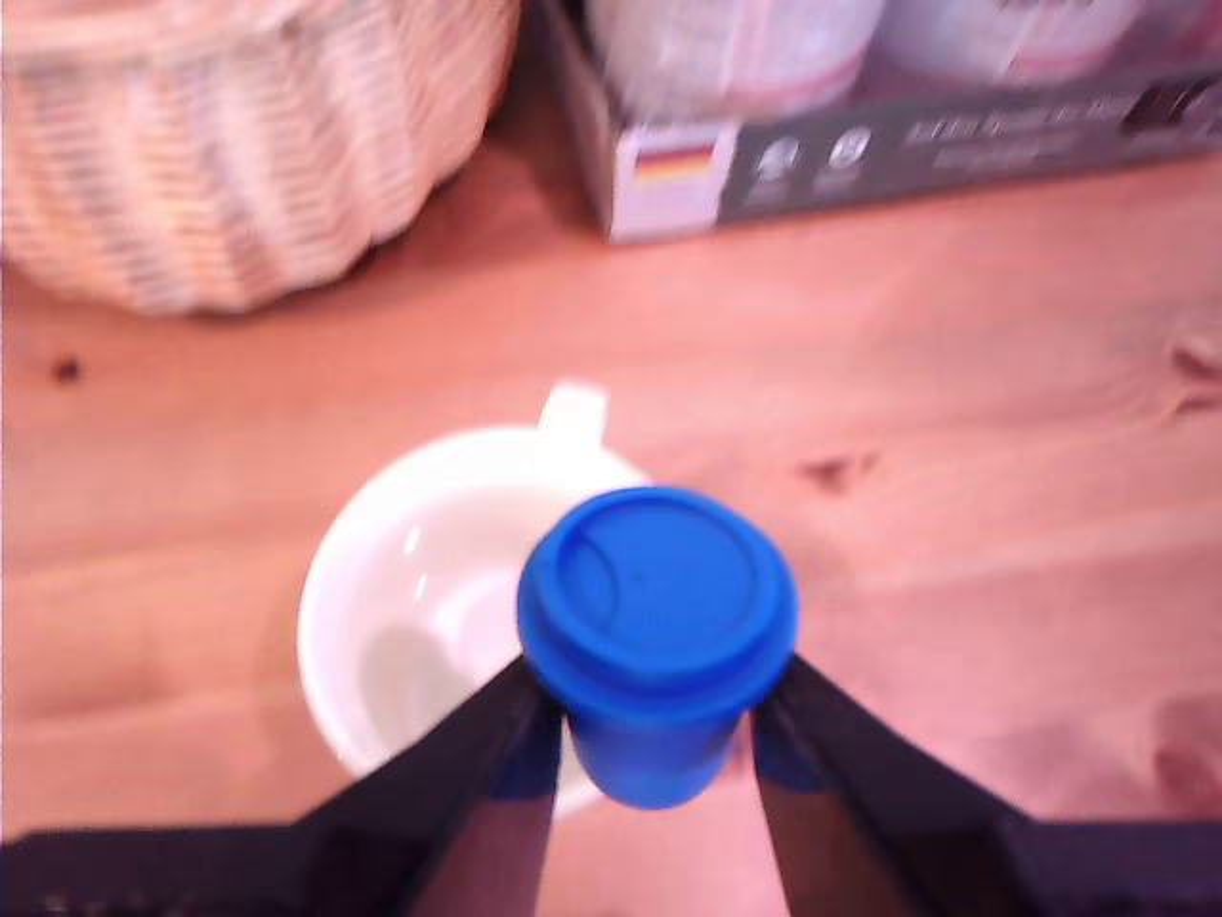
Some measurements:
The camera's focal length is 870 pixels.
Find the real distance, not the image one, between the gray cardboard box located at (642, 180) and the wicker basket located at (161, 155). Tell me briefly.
approx 144 mm
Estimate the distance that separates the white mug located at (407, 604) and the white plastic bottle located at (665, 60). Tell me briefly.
Best guess: 177 mm.
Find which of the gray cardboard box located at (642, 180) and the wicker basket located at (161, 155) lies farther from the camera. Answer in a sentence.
The farther one is the gray cardboard box.
